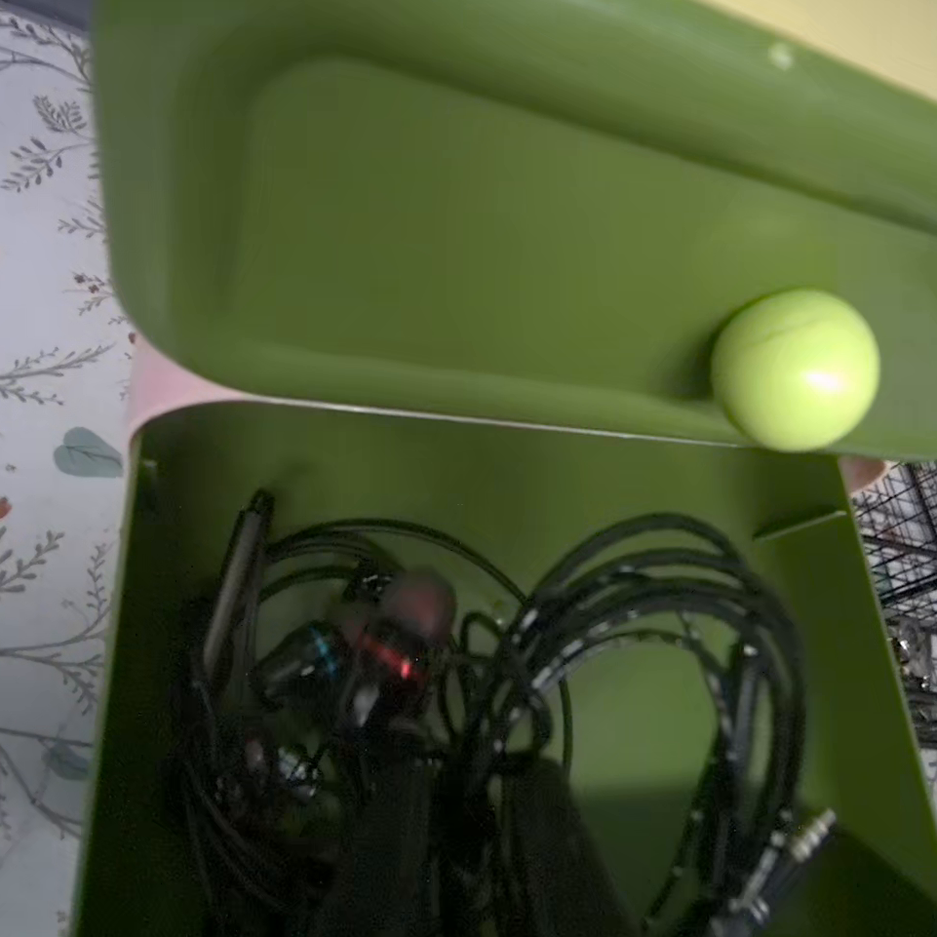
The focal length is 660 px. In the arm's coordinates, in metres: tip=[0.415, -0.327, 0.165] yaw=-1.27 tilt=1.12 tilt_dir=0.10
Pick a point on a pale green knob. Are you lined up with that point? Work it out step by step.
Pale green knob: at (798, 352)
Spot straight below the gripper: (463, 792)
Gap right in the picture ≈ 0.035 m
Gap up in the picture ≈ 0.051 m
Picture right, in the arm's axes = (cos(yaw), sin(yaw)) = (cos(-1.27), sin(-1.27)) = (0.296, -0.955)
Picture up, in the arm's axes = (-sin(yaw), cos(yaw)) = (0.955, 0.296)
Move = gap right × picture right + gap up × picture up = 0.035 × (0.296, -0.955) + 0.051 × (0.955, 0.296) = (0.059, -0.018) m
Goal = tip + move = (0.415, -0.327) + (0.059, -0.018) = (0.474, -0.345) m
Length of the move = √(0.059² + (-0.018)²) = 0.062 m
Lined up (within 0.02 m)? 0.062 ≥ 0.02, so no
